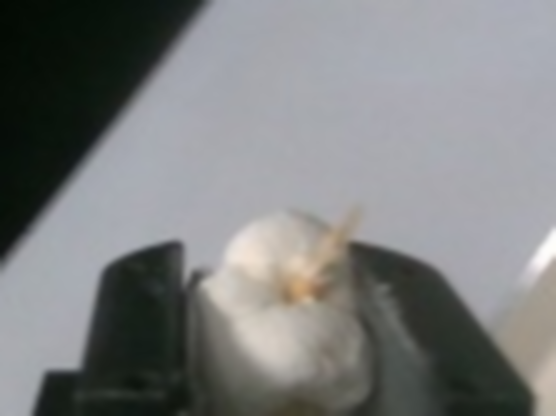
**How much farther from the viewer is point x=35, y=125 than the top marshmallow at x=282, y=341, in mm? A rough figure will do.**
About 756 millimeters

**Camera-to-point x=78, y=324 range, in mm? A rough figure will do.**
About 424 millimeters

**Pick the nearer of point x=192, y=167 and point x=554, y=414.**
Point x=554, y=414

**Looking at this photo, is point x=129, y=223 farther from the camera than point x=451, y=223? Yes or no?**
Yes

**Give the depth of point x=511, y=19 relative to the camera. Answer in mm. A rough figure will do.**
About 365 millimeters

